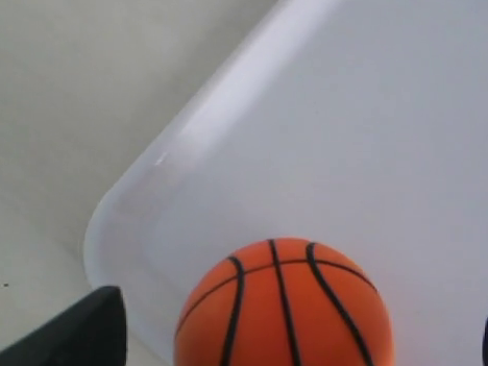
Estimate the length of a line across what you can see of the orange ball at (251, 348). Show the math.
Real size ≈ 5.5 cm
Edge pixels: (174, 348), (393, 348)
Size in the image = 393 − 174 = 219 px
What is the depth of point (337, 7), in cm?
22.1
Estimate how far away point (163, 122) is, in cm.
21.3
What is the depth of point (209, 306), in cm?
12.5
